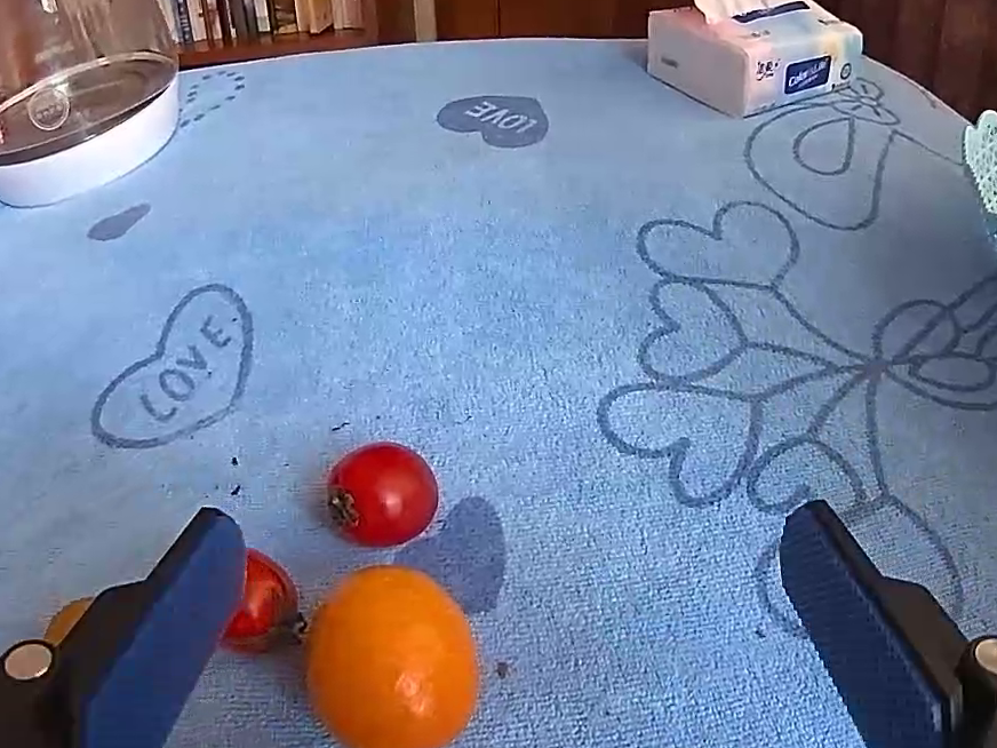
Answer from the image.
Q1. Which of the cherry tomato @ (382, 491) or the tissue box @ (770, 57) would a compact lightbox more easily hold for photographing?
A1. the cherry tomato

Q2. If each half of the frame held a separate inventory, which half's inventory, left or right, would be missing the tissue box @ (770, 57)?
A2. left

Q3. Which would be more likely to stick out past the edges of a small coaster if placed on it, the cherry tomato @ (382, 491) or the tissue box @ (770, 57)?
A3. the tissue box

